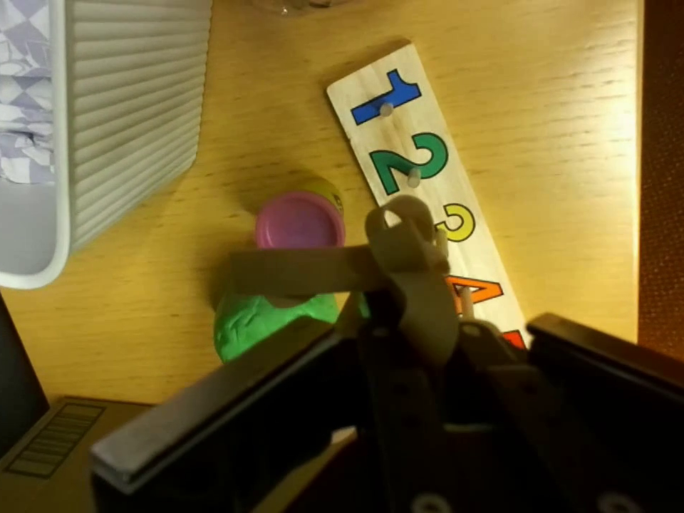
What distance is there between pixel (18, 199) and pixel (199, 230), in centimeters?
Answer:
12.1 centimeters.
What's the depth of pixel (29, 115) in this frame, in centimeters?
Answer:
26.9 centimeters.
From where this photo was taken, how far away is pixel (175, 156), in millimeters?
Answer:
297 millimeters.
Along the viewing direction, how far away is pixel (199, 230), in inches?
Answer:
14.3 inches.
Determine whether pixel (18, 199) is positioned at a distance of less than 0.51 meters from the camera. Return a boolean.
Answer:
True
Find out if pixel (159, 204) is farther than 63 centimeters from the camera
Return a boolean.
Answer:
False
